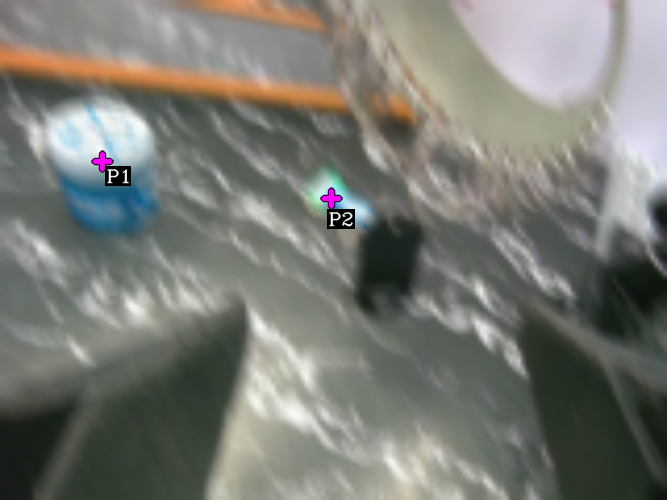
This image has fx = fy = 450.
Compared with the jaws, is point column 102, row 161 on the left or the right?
left
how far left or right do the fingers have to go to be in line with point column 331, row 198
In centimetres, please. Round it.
left by 5
